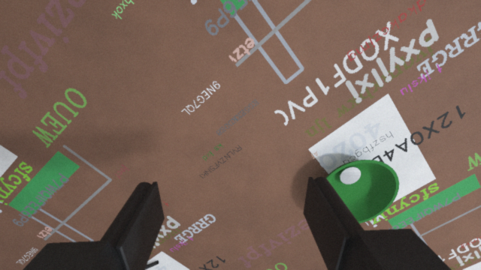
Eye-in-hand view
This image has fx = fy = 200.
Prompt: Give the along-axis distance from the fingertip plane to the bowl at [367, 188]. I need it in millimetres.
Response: 87 mm

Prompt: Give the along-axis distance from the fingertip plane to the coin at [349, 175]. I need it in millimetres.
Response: 84 mm

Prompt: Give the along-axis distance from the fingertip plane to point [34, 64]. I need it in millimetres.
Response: 97 mm

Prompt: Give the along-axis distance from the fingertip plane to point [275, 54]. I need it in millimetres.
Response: 93 mm

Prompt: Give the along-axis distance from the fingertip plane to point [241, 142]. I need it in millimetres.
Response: 94 mm

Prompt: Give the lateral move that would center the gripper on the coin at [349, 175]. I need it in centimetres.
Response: 11.6 cm right

